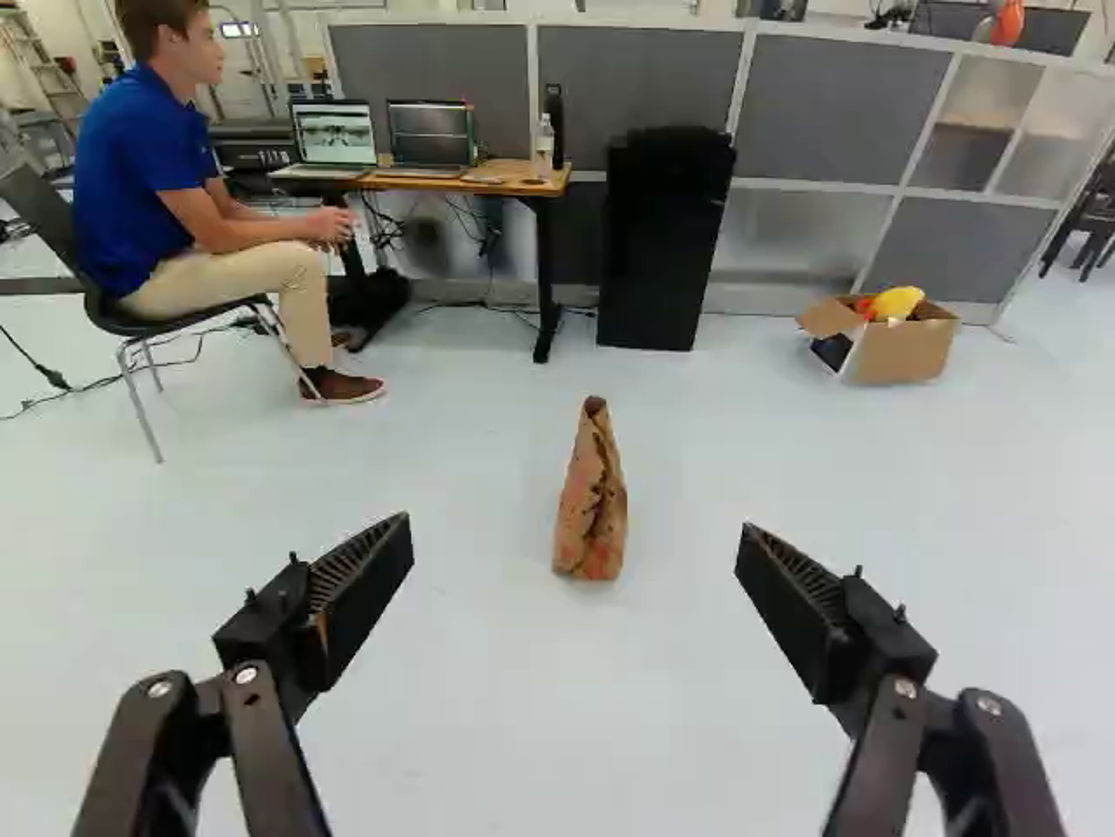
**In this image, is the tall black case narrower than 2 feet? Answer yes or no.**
yes

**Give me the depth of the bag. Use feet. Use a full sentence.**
The z-distance from the camera to the bag is 3.0 feet.

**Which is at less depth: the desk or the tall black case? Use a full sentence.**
Of the two, the desk and the tall black case, the one nearest the camera is the desk.

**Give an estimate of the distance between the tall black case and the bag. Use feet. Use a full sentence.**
The bag lies at a distance from the tall black case of about 3.9 feet.

